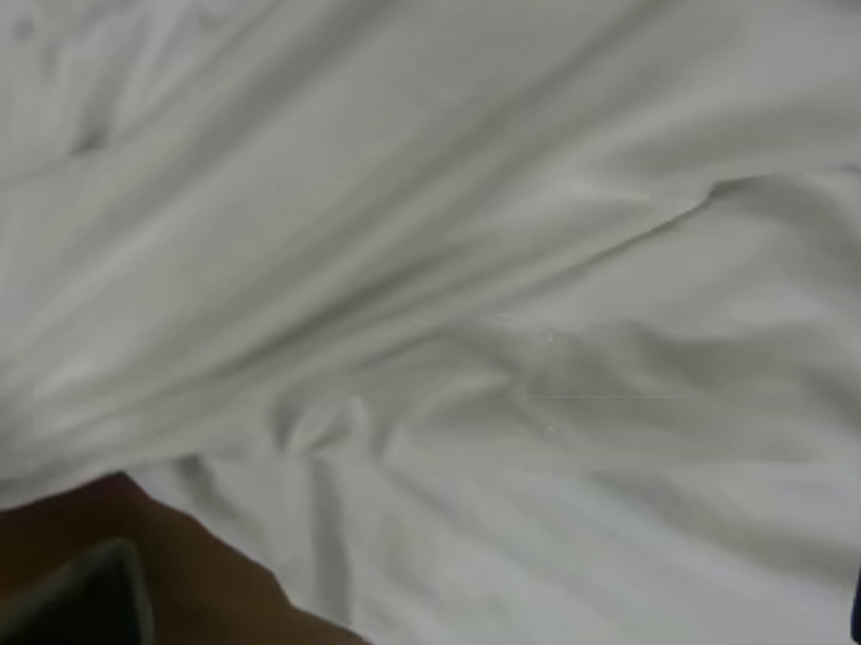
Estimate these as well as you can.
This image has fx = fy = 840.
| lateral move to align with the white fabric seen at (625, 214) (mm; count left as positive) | -27 |
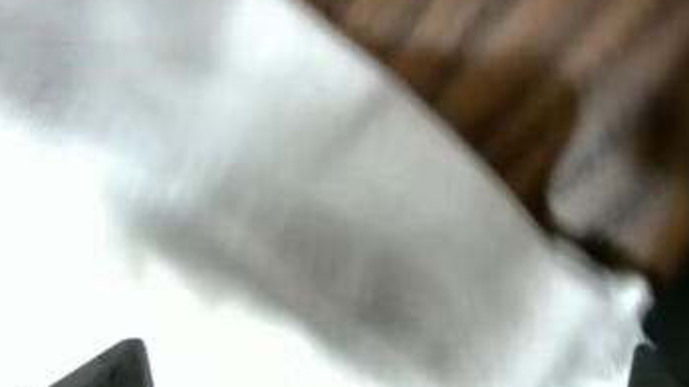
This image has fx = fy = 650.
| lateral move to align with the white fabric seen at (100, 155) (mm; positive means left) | +38 |
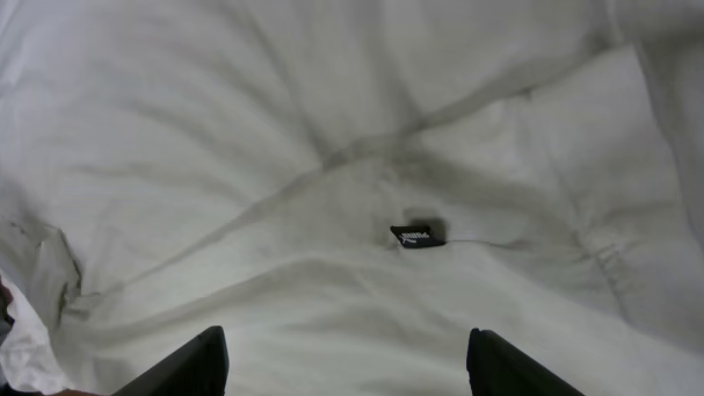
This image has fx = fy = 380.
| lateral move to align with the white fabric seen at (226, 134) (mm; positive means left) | +66 |
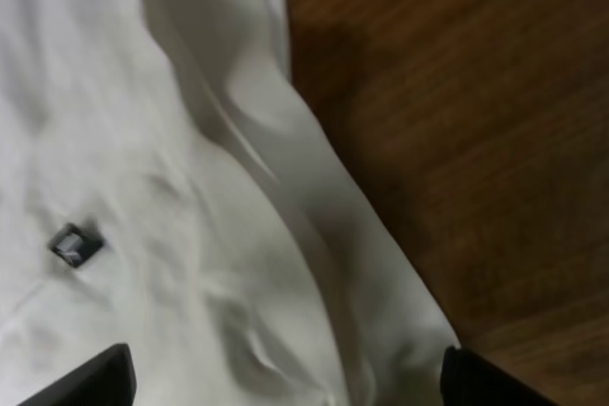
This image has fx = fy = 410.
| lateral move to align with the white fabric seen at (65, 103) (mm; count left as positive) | +79 |
